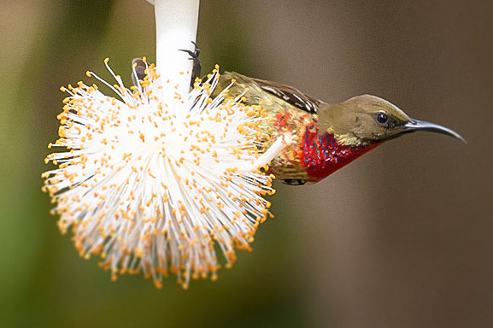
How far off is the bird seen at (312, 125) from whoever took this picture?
About 49.5 cm from the camera.

